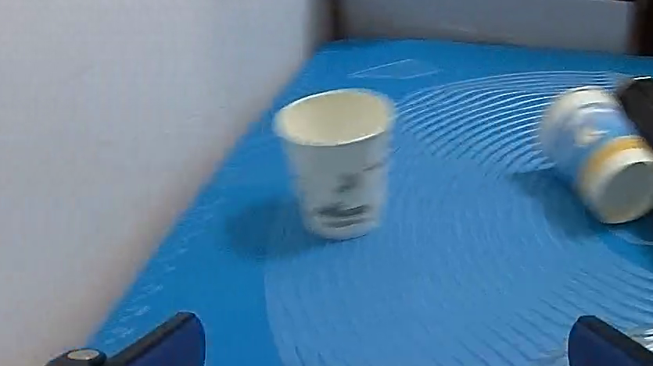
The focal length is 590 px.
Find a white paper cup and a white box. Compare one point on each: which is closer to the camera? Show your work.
White paper cup: pixel (339, 163), depth ≈ 34.5 cm
White box: pixel (482, 12), depth ≈ 68.4 cm
Compare the depths: 34.5 < 68.4
Closer to the camera: white paper cup
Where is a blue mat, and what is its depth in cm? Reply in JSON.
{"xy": [428, 313], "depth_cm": 32.4}
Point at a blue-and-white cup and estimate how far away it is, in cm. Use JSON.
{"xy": [604, 153], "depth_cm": 36.5}
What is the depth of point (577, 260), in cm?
35.6
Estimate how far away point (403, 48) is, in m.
0.689
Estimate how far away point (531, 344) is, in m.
0.300
